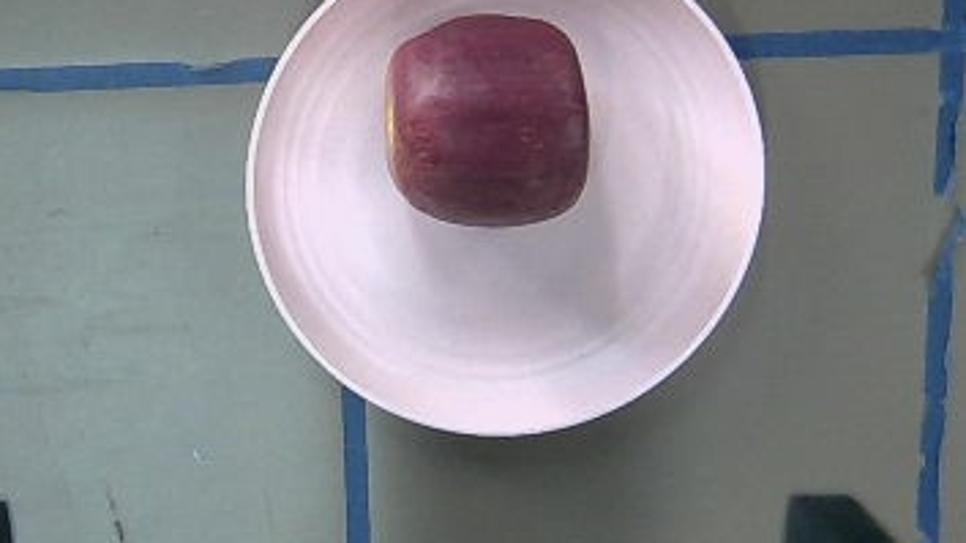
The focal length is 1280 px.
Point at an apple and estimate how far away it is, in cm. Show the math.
Pixel: (484, 91)
Opposite edges: (487, 15), (487, 225)
Size in the image = 225 - 15 = 210 px
Physical size ≈ 7.3 cm
Distance = focal length × physical size / size in the image = 1280 × 7.3 / 210 = 44.5 cm
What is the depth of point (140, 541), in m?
0.547
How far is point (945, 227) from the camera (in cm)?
51.5
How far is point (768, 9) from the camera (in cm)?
50.2
